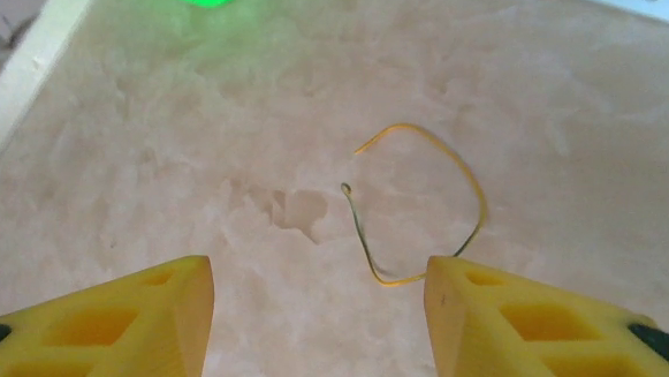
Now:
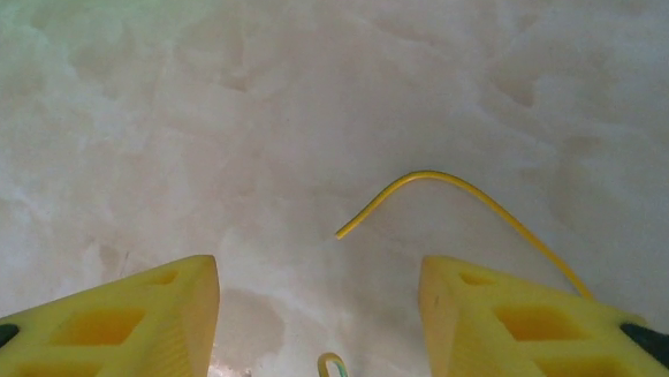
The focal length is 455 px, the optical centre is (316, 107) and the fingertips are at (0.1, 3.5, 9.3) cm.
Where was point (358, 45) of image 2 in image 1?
[369, 71]
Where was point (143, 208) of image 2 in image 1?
[256, 158]
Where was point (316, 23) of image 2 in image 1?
[349, 63]
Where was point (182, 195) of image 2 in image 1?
[277, 149]
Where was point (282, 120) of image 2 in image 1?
[330, 108]
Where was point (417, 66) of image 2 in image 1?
[395, 79]
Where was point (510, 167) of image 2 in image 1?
[435, 120]
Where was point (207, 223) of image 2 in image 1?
[290, 161]
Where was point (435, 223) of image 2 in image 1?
[401, 147]
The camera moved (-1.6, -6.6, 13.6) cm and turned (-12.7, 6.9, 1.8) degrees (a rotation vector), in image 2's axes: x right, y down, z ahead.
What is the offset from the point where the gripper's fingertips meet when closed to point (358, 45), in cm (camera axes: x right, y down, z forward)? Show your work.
Match in image 1: (369, 71)
Lens distortion: small
With the camera's turn undone = (369, 71) rotated by (12.7, -6.9, -1.8) degrees = (312, -34)
Disparity in y = -34 - 45 = -79 px
Pixels from centre = -34 - 107 = -141 px
Depth = (focal length × move down - pixels from centre × move ahead) / disparity = (455 × (-6.6) - (-141) × 13.6) / (-79) = (-3003 - (-1917.6)) / (-79) = -1085.4 / (-79) = 13.7 cm
Right of the camera = (x - centre x) × depth / focal length = (358 - 316) × 13.7 / 455 = 1.3 cm
Down from the camera = (y - centre y) × depth / focal length = (45 - 107) × 13.7 / 455 = -1.9 cm
Offset = (right, down, depth) - fingertips = (1.3, -1.9, 13.7) - (0.1, 3.5, 9.3) = (1.2, -5.4, 4.4) cm
Would closing now pinch that exact spot? no
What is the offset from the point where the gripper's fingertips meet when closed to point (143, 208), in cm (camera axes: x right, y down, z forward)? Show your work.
Match in image 1: (256, 158)
Lens distortion: small
With the camera's turn undone = (256, 158) rotated by (12.7, -6.9, -1.8) degrees = (199, 59)
Disparity in y = 59 - 208 = -149 px
Pixels from centre = 59 - 107 = -48 px
Depth = (focal length × move down - pixels from centre × move ahead) / disparity = (455 × (-6.6) - (-48) × 13.6) / (-149) = (-3003 - (-652.8)) / (-149) = -2350.2 / (-149) = 15.8 cm
Right of the camera = (x - centre x) × depth / focal length = (143 - 316) × 15.8 / 455 = -6.0 cm
Down from the camera = (y - centre y) × depth / focal length = (208 - 107) × 15.8 / 455 = 3.5 cm
Offset = (right, down, depth) - fingertips = (-6.0, 3.5, 15.8) - (0.1, 3.5, 9.3) = (-6.1, 0.0, 6.5) cm
Would closing now pinch that exact spot? no
